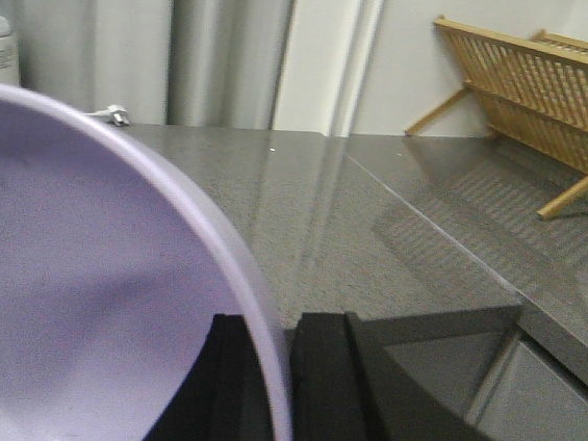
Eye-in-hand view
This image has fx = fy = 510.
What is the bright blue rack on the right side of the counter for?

The rack isn't blue; it's light wood-coloured.

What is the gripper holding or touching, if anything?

A pale purple, rounded dish

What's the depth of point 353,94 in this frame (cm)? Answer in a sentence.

It's roughly 110.8 centimetres from the lens.

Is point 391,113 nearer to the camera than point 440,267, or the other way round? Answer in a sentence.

Point 440,267 is nearer the lens.

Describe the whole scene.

A pale purple, rounded dish fills the left foreground, with the black gripper at its edge. Behind it is a speckled grey countertop against a light wall. A light wood-coloured slatted rack stands on the right.

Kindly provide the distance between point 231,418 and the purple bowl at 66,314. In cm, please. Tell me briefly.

Roughly 9.9 centimetres.

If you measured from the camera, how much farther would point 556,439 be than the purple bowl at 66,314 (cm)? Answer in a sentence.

That's about 45.6 centimetres.

